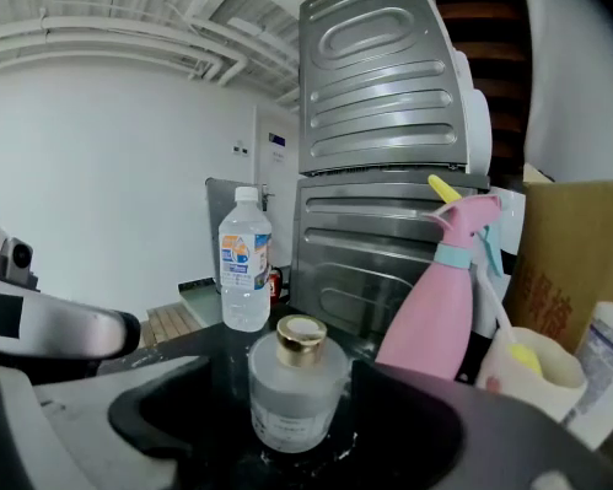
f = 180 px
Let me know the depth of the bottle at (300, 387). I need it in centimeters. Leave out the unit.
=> 8.8
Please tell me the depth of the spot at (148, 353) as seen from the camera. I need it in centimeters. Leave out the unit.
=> 15.7
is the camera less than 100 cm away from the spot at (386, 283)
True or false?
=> True
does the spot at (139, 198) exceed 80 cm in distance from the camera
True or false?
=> True
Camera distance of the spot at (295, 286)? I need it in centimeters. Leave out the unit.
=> 67.9
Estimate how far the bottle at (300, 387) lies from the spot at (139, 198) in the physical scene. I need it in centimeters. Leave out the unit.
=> 188.3
